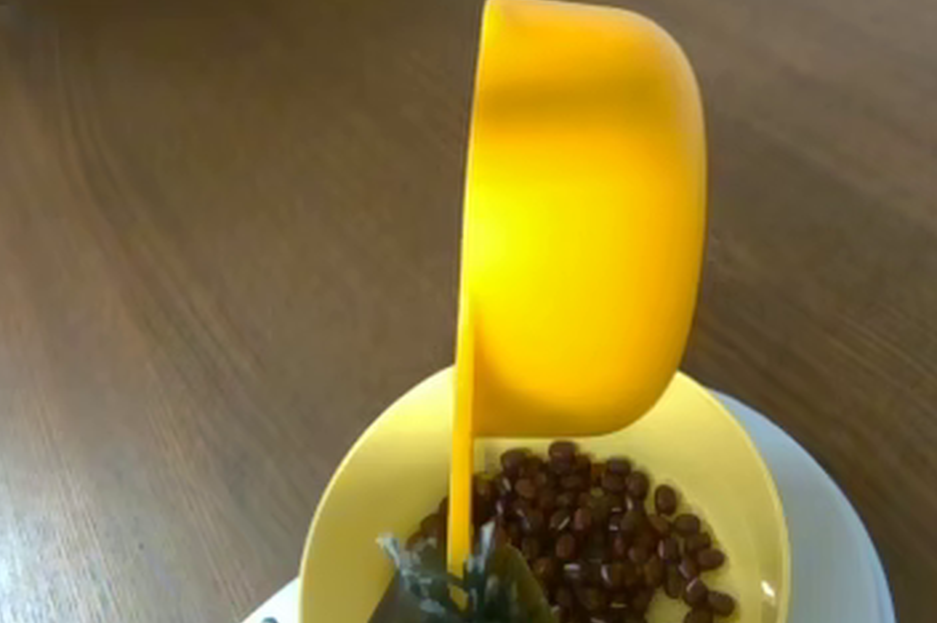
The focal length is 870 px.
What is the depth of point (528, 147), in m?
0.105
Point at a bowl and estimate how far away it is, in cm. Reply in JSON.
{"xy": [688, 443], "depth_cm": 23.6}
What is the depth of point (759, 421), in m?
0.263
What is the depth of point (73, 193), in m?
0.521
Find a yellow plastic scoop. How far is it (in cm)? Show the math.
Pixel: (581, 227)
Edges: (462, 282), (693, 297)
Span in the image = sqrt((693 - 462)**2 + (297 - 282)**2) = 231 px
True span ~ 2.9 cm
Distance from the camera = focal length * true span / span in the image = 870 * 2.9 / 231 = 10.9 cm
